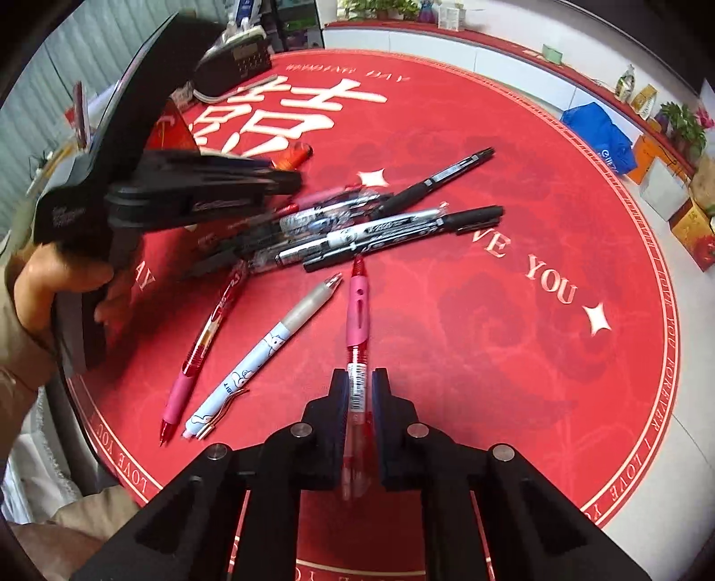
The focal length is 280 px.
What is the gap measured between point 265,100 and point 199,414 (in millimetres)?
385

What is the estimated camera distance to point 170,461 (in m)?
0.125

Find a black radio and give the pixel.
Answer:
(236, 58)

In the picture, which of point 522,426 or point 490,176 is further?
point 490,176

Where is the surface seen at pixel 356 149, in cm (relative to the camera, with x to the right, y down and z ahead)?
(-0.3, -13.6, 21.4)

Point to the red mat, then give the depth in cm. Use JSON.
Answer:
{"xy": [491, 335], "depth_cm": 14.2}

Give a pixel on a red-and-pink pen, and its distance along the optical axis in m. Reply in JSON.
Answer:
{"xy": [201, 349], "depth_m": 0.148}

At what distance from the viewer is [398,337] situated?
0.147 m

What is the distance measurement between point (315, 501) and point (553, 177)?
12.16 inches

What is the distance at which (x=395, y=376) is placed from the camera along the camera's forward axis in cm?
13.9

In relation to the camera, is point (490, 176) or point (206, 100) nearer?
point (490, 176)

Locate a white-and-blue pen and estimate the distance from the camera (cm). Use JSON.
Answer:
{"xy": [264, 352], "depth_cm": 14.2}

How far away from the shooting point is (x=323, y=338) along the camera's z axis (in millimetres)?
151

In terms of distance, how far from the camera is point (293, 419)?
0.134 meters

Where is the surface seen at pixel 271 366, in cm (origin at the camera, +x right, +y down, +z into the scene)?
(-5.0, 3.4, 14.7)

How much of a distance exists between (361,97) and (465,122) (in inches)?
5.01

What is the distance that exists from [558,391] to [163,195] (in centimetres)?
22.0

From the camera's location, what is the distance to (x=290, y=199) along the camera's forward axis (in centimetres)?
19.3

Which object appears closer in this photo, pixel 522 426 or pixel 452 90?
pixel 522 426

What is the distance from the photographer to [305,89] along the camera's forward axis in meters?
0.289

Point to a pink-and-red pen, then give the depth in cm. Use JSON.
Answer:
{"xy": [357, 313], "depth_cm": 14.9}

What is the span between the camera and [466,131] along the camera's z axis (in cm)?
21.8
